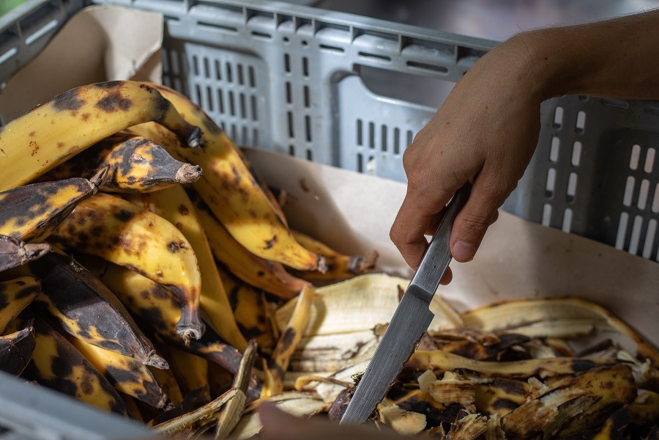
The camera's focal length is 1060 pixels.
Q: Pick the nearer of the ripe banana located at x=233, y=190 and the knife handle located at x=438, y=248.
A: The knife handle is closer.
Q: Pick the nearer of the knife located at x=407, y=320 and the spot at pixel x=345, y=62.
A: The knife located at x=407, y=320 is closer.
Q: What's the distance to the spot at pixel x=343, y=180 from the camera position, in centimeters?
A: About 97 cm.
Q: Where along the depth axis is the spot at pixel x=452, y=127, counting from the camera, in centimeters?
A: I'd say 70 cm.
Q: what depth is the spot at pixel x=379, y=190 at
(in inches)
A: Its depth is about 38 in.
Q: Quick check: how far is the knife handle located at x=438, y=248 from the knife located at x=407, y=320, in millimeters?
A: ~53 mm
